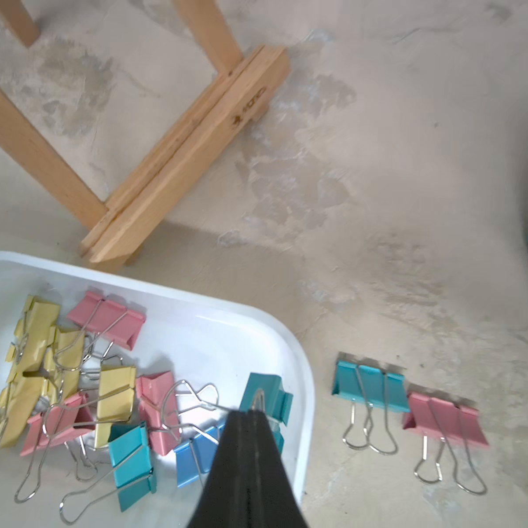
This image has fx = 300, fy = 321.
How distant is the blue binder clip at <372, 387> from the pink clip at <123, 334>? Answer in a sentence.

A straight line from the pink clip at <123, 334> to the blue binder clip at <372, 387> would be 192 mm long.

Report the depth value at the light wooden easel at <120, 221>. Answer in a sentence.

Looking through the camera, the light wooden easel at <120, 221> is about 196 mm away.

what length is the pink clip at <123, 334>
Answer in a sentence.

The estimate for the length of the pink clip at <123, 334> is 54 mm.

